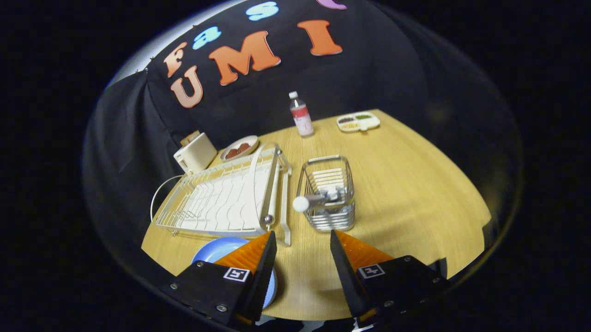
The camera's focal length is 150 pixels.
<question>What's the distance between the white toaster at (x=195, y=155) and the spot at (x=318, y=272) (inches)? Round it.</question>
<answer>26</answer>
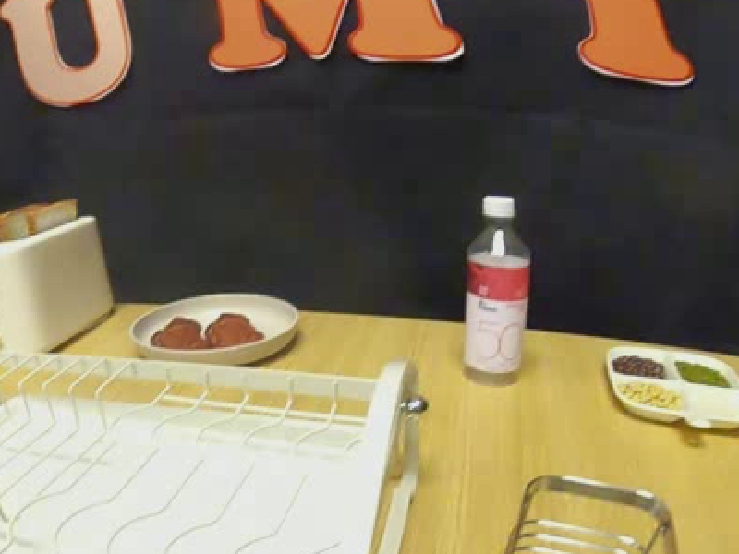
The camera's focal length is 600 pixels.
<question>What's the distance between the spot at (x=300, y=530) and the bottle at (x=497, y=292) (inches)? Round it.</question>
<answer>12</answer>
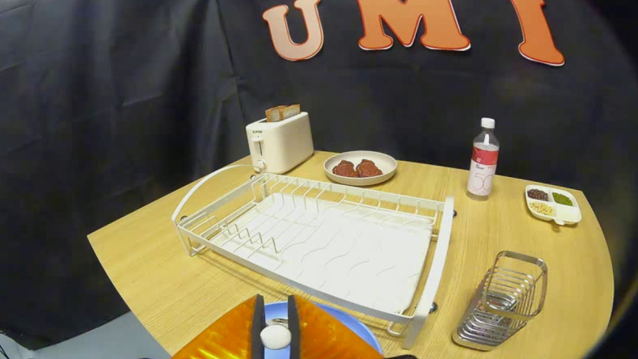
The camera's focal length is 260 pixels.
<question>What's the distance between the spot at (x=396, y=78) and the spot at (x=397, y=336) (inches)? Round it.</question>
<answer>28</answer>
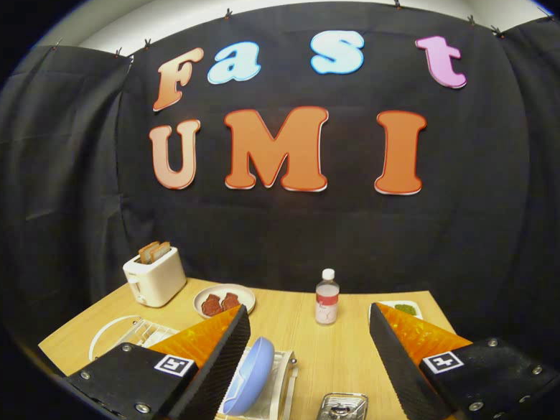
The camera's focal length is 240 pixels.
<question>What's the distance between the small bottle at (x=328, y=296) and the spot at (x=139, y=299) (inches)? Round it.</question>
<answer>22</answer>
